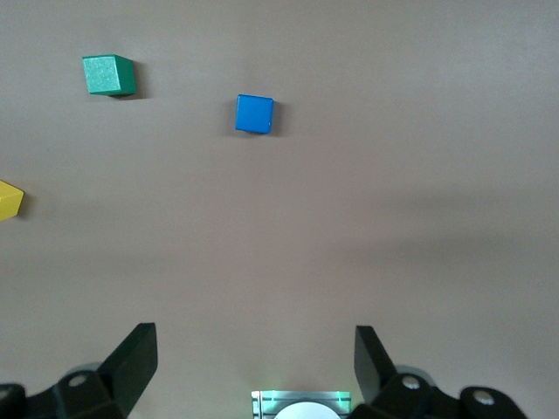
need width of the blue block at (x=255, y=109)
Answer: 50mm
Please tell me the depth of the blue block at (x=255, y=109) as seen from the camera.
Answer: 480mm
